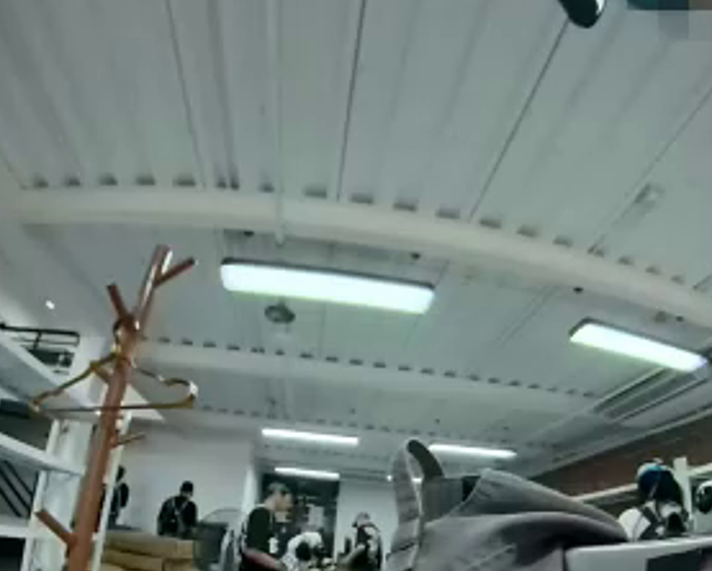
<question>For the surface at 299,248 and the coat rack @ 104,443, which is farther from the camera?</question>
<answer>the surface at 299,248</answer>
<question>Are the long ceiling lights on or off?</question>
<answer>The long ceiling lights are switched on.</answer>
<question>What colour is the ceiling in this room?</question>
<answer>White or pale grey</answer>
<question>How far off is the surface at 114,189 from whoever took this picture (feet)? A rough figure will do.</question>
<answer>7 feet</answer>
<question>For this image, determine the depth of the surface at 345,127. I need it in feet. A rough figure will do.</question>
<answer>6 feet</answer>
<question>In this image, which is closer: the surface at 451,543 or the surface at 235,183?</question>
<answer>the surface at 451,543</answer>
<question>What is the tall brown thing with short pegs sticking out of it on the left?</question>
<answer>It is a coat stand with branching pegs.</answer>
